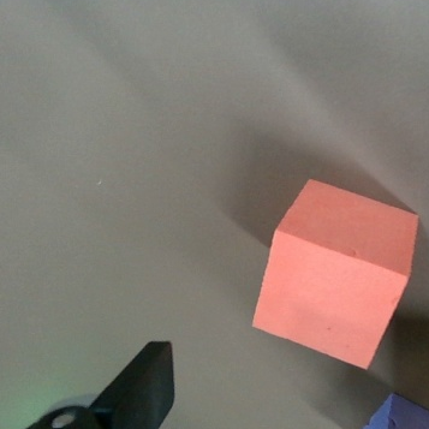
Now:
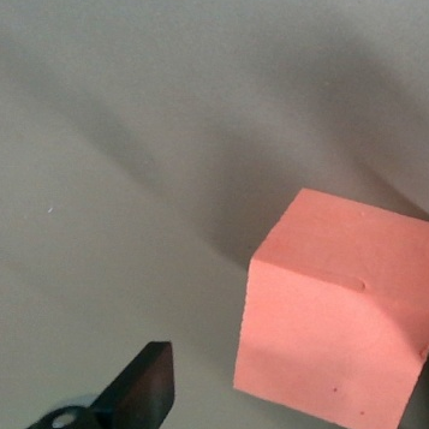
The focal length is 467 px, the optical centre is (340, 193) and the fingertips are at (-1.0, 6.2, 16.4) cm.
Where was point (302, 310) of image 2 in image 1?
[309, 269]
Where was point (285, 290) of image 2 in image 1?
[298, 253]
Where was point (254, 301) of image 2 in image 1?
[274, 260]
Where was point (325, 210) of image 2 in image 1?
[327, 197]
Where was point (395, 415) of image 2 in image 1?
[371, 348]
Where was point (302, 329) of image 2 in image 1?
[308, 283]
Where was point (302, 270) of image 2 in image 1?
[311, 240]
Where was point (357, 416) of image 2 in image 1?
[343, 349]
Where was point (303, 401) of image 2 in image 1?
[305, 337]
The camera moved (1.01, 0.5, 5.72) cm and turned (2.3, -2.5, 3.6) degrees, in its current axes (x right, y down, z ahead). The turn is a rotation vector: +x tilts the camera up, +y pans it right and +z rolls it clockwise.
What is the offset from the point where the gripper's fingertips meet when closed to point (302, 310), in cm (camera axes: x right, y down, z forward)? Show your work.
Match in image 1: (309, 269)
Lens distortion: small
Corrected for the turn = (309, 269) rotated by (-2.3, 2.5, -3.6) degrees = (335, 289)
Parallax in x = 335 - 302 = 33 px
Pixels from centre = 335 - 340 = -5 px
Depth = (focal length × move right - pixels from centre × move ahead) / parallax = (467 × 1.01 - (-5) × 5.72) / 33 = (471.67 - (-28.6)) / 33 = 500.27 / 33 = 15.2 cm
Right of the camera = (x - centre x) × depth / focal length = (302 - 340) × 15.2 / 467 = -1.2 cm
Down from the camera = (y - centre y) × depth / focal length = (310 - 193) × 15.2 / 467 = 3.8 cm
From the fingertips = (right, down, depth) - fingertips = (-1.2, 3.8, 15.2) - (-1.0, 6.2, 16.4) = (-0.2, -2.4, -1.2) cm
Would the fingertips close on that exact spot? no
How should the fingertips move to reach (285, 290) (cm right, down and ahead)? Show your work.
Match in image 1: (298, 253)
Lens distortion: small
Corrected for the turn = (298, 253) rotated by (-2.3, 2.5, -3.6) degrees = (323, 274)
Parallax in x = 323 - 285 = 38 px
Pixels from centre = 323 - 340 = -17 px
Depth = (focal length × move right - pixels from centre × move ahead) / parallax = (467 × 1.01 - (-17) × 5.72) / 38 = (471.67 - (-97.24)) / 38 = 568.91 / 38 = 15.0 cm
Right of the camera = (x - centre x) × depth / focal length = (285 - 340) × 15.0 / 467 = -1.8 cm
Down from the camera = (y - centre y) × depth / focal length = (290 - 193) × 15.0 / 467 = 3.1 cm
From the fingertips = (right, down, depth) - fingertips = (-1.8, 3.1, 15.0) - (-1.0, 6.2, 16.4) = (-0.8, -3.1, -1.4) cm
Would the fingertips close on that exact spot? no
